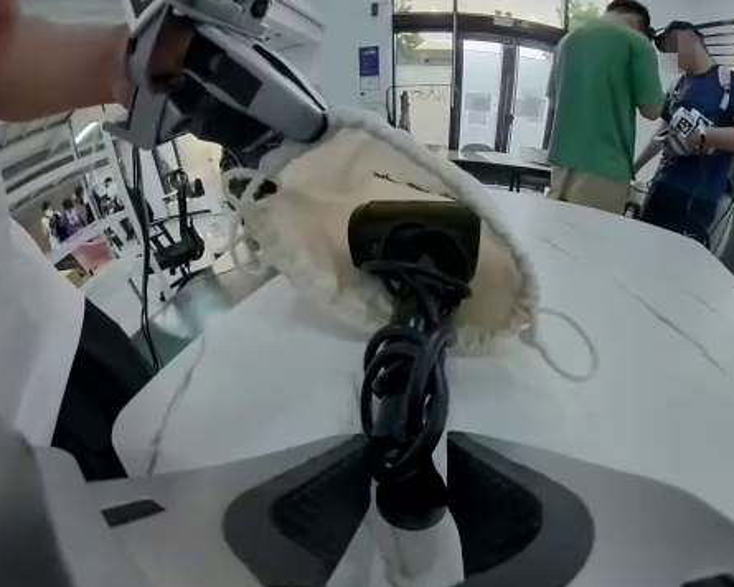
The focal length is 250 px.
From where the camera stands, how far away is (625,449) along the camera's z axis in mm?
79

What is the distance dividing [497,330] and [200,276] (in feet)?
9.293

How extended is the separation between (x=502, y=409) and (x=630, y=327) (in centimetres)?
16.2

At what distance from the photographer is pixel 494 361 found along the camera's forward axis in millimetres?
151

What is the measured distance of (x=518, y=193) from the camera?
497 millimetres

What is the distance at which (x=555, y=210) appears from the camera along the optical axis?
39.6 cm

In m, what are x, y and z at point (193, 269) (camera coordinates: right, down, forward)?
(-1.910, -0.276, 2.540)

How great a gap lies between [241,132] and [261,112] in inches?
2.00

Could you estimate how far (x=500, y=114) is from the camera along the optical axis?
313.6cm

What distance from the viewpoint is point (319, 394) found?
153 millimetres

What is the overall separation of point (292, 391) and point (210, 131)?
204 millimetres

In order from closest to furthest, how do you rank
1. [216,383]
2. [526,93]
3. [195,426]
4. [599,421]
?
[599,421]
[195,426]
[216,383]
[526,93]

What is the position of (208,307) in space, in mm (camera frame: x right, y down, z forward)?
(-1252, 97, 1850)

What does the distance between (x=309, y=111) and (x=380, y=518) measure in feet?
0.749

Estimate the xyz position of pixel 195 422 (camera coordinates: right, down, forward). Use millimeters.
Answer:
(-119, 84, 143)

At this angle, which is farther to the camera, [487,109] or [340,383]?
[487,109]

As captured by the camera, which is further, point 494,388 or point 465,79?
point 465,79

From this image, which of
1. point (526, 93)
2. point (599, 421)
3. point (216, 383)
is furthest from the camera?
point (526, 93)

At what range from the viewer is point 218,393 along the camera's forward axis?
16.2cm

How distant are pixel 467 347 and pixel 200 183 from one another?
464.3 cm

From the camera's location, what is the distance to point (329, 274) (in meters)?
0.196

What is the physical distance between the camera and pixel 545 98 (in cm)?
275.2

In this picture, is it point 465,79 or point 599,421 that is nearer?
point 599,421
